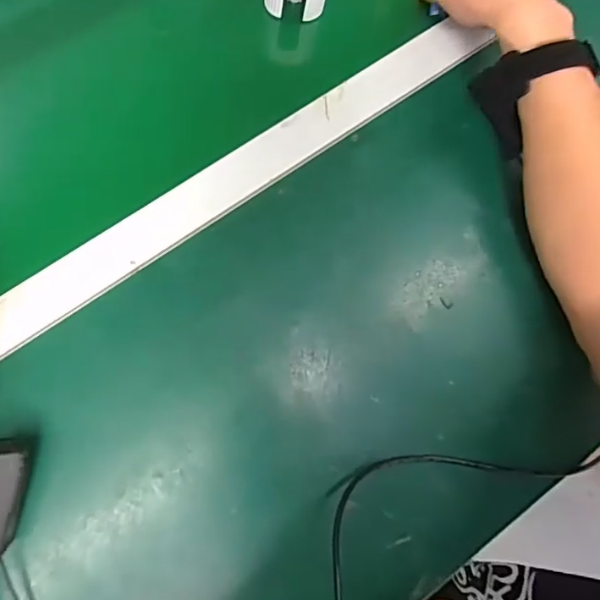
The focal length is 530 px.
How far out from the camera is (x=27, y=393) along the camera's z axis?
0.370 m

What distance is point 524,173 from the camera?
41.9cm

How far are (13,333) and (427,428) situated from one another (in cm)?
30.9

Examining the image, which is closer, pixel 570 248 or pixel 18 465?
pixel 18 465

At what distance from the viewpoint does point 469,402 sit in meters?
0.418

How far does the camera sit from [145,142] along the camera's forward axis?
490 mm

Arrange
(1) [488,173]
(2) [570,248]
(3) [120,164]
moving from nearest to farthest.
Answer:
(2) [570,248] → (1) [488,173] → (3) [120,164]

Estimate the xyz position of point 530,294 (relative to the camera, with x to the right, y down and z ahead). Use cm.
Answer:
(16.9, -0.8, 42.6)

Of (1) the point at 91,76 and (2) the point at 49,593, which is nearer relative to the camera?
(2) the point at 49,593

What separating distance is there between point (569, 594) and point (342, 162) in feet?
1.015

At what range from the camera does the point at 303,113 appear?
0.449 meters

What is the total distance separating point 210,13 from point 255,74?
0.238 feet

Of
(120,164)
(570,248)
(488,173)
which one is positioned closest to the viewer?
(570,248)

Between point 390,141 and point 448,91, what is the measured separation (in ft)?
0.224

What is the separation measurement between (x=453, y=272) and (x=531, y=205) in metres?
0.075

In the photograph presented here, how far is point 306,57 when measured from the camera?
0.499 meters

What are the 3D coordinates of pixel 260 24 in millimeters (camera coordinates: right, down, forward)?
(-40, -268, 489)

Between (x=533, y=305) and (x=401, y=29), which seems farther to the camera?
(x=401, y=29)

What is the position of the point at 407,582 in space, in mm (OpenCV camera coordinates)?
(68, 185, 390)

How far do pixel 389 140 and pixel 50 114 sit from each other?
302 millimetres

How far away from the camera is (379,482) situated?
40.0cm

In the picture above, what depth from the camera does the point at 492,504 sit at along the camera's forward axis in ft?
1.334

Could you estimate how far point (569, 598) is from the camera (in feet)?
0.999
